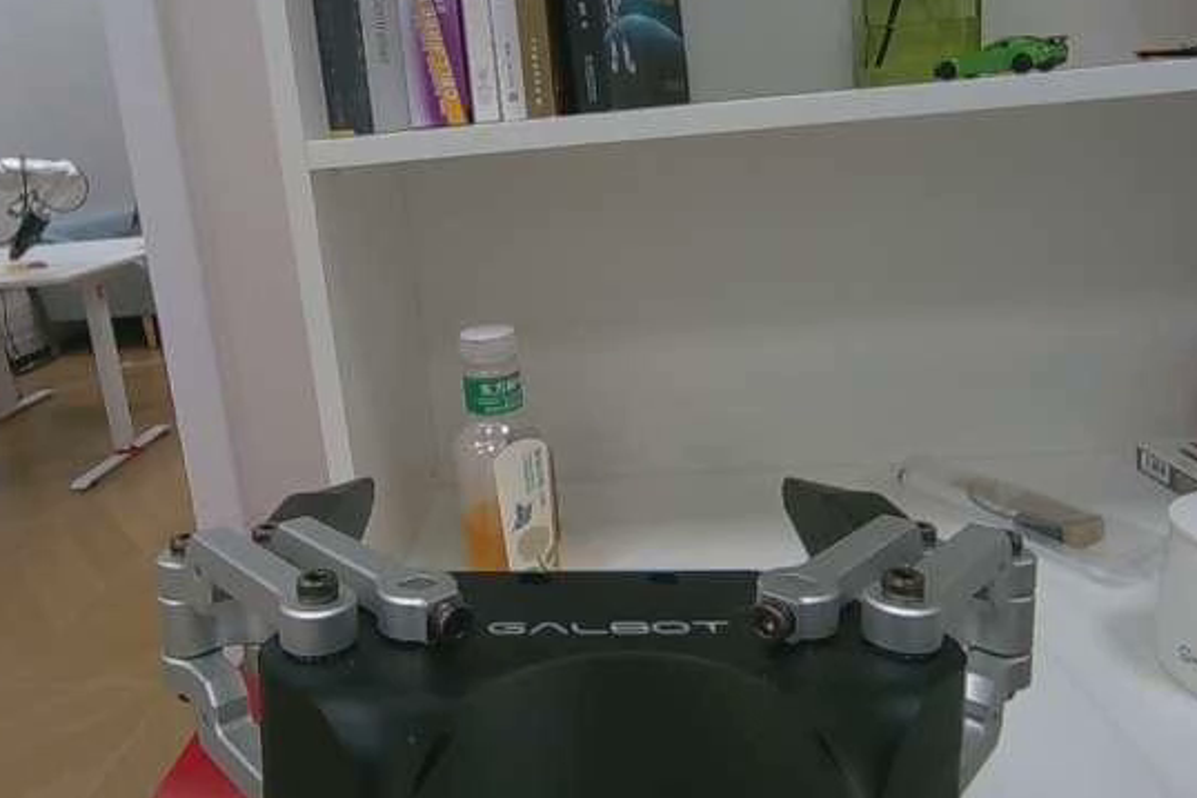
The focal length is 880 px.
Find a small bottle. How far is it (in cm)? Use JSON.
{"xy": [499, 450], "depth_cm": 60.8}
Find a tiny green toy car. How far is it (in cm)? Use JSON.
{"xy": [1013, 54], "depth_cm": 53.5}
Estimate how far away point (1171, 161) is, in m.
0.734
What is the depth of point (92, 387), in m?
4.123
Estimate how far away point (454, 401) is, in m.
0.846
